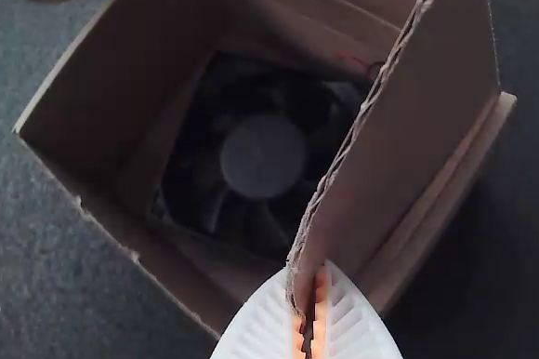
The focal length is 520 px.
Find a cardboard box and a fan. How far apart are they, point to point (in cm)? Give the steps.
Cardboard box: pixel (101, 121), depth ≈ 24.6 cm
Fan: pixel (262, 135), depth ≈ 25.4 cm
Difference across the image ≈ 8.5 cm
Depth difference = 25.4 - 24.6 = 0.8 cm
Distance = √(difference across the image² + depth difference²) = √(8.5² + 0.8²) = 8.5 cm
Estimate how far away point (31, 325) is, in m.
0.268
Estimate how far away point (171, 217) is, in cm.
26.0
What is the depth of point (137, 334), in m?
0.256
